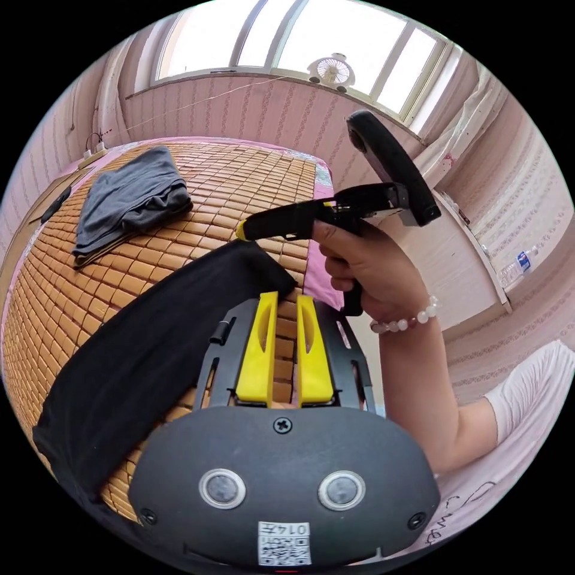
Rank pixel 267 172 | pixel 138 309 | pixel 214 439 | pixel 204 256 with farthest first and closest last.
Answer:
pixel 267 172 → pixel 204 256 → pixel 138 309 → pixel 214 439

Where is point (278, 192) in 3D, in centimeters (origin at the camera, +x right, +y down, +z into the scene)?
(-2.3, -20.8, 31.3)

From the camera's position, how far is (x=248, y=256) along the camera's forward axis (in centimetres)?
21.1

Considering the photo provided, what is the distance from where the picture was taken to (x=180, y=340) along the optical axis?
144 millimetres

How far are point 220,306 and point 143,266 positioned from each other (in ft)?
0.411

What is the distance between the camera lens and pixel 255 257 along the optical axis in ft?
0.699

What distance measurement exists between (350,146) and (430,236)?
0.786 metres

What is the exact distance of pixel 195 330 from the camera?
15.3cm

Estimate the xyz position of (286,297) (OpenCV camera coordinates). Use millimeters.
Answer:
(-4, 5, 201)

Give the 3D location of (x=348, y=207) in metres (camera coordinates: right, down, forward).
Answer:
(0.044, -0.064, 0.113)

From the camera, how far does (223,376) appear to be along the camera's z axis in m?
0.065

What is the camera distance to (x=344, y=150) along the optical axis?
830mm

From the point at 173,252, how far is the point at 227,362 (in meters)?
0.194

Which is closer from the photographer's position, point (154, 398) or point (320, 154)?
point (154, 398)

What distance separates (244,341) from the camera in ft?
0.268

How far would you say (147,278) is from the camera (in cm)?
16.4

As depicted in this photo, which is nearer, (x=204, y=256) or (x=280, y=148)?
(x=204, y=256)

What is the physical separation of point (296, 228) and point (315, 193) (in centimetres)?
29.3

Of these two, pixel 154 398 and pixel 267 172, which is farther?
pixel 267 172

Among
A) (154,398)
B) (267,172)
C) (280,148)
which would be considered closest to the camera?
(154,398)

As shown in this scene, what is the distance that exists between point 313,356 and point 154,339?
0.522ft

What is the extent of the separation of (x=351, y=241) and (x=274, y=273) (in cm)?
11.4

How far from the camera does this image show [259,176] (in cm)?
33.5
